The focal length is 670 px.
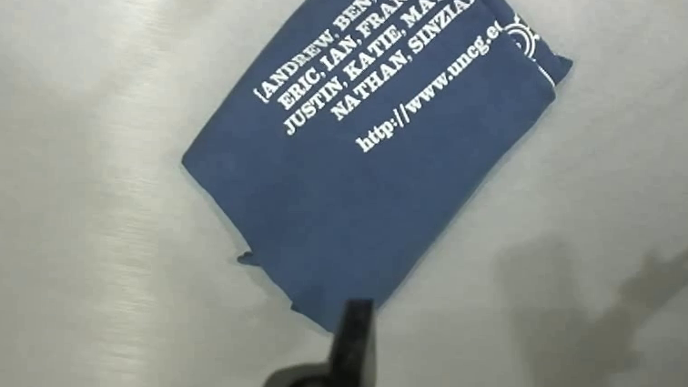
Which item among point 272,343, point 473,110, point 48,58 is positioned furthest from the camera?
point 272,343

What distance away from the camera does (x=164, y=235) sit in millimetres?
547

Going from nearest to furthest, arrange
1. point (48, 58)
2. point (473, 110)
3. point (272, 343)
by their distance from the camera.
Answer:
point (473, 110)
point (48, 58)
point (272, 343)

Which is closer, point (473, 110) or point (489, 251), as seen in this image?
point (473, 110)

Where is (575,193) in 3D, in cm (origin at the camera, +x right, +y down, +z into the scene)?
(18.4, 0.0, 51.6)

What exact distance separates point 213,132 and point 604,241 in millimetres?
319

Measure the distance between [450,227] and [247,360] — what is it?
0.679ft

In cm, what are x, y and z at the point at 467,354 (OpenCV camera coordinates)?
(10.6, 13.8, 55.8)

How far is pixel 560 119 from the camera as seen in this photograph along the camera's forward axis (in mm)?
501

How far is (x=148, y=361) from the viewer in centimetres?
57.7

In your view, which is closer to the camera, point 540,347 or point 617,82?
point 617,82

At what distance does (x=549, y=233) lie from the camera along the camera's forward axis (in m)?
0.526

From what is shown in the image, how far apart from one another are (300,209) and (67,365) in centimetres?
24.7

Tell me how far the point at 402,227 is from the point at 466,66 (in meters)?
0.133

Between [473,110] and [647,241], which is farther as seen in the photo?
[647,241]

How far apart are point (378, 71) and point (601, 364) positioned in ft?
1.049

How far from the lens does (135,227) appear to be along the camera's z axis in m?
0.547

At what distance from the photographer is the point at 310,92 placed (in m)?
0.475

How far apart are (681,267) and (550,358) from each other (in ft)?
0.441

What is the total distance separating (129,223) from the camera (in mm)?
546

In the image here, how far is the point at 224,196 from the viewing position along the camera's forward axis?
529 millimetres

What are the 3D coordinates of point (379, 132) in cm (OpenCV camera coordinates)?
(2.6, -4.3, 47.6)

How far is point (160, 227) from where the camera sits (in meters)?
0.545
